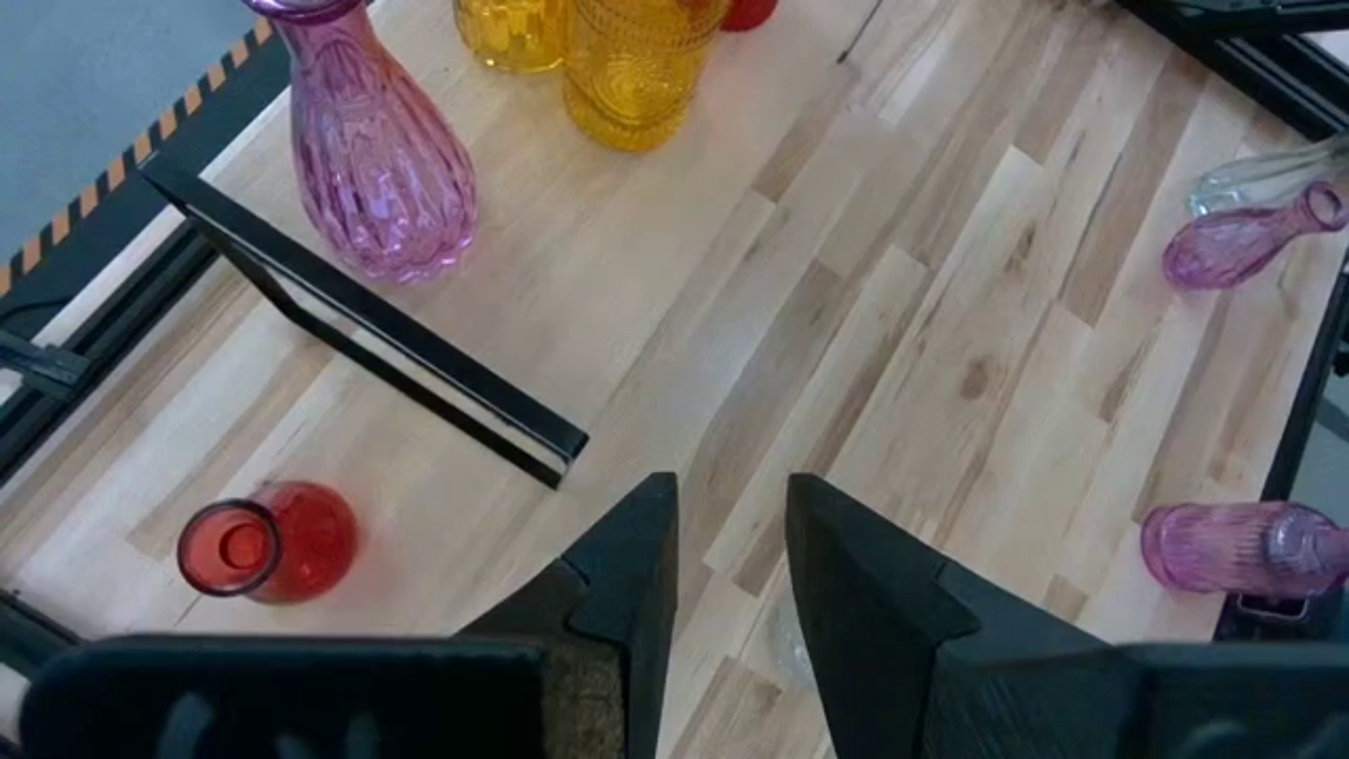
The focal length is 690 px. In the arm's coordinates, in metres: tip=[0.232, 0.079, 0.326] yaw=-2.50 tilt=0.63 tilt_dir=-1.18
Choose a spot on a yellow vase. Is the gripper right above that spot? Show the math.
Yellow vase: pixel (639, 41)
Where the gripper would land: (605, 550)
Gap right in the image ≈ -0.006 m, ignoring height (the point only appears right of the landing spot because of the viewpoint)
Gap up in the image ≈ 0.181 m
Image right, in the arm's axes = (cos(yaw), sin(yaw)) = (cos(-2.50), sin(-2.50)) = (-0.801, -0.598)
Image up, in the arm's axes = (-sin(yaw), cos(yaw)) = (0.598, -0.801)
Move = gap right × image right + gap up × image up = -0.006 × (-0.801, -0.598) + 0.181 × (0.598, -0.801) = (0.113, -0.141) m
New position = tip + move = (0.232, 0.079) + (0.113, -0.141) = (0.345, -0.062) m
Distance to move = √(0.113² + (-0.141)²) = 0.181 m
Lined up (within 0.02 m)? 0.181 ≥ 0.02, so no
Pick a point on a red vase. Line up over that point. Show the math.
Red vase: pixel (268, 540)
Where the gripper would land: (605, 550)
Gap right in the image ≈ -0.160 m
Gap up in the image ≈ 0.002 m
Image right, in the arm's axes = (cos(yaw), sin(yaw)) = (cos(-2.50), sin(-2.50)) = (-0.801, -0.598)
Image up, in the arm's axes = (-sin(yaw), cos(yaw)) = (0.598, -0.801)
Move = gap right × image right + gap up × image up = -0.160 × (-0.801, -0.598) + 0.002 × (0.598, -0.801) = (0.129, 0.094) m
New position = tip + move = (0.232, 0.079) + (0.129, 0.094) = (0.361, 0.173) m
Distance to move = √(0.129² + 0.094²) = 0.160 m
Lined up before moving (within 0.02 m)? 0.160 ≥ 0.02, so no
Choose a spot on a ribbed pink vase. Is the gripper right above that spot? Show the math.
Ribbed pink vase: pixel (382, 157)
Where the gripper would land: (605, 550)
Gap right in the image ≈ -0.093 m
Gap up in the image ≈ 0.127 m
Image right, in the arm's axes = (cos(yaw), sin(yaw)) = (cos(-2.50), sin(-2.50)) = (-0.801, -0.598)
Image up, in the arm's axes = (-sin(yaw), cos(yaw)) = (0.598, -0.801)
Move = gap right × image right + gap up × image up = -0.093 × (-0.801, -0.598) + 0.127 × (0.598, -0.801) = (0.150, -0.046) m
New position = tip + move = (0.232, 0.079) + (0.150, -0.046) = (0.382, 0.033) m
Distance to move = √(0.150² + (-0.046)²) = 0.157 m
Lined up (within 0.02 m)? 0.157 ≥ 0.02, so no
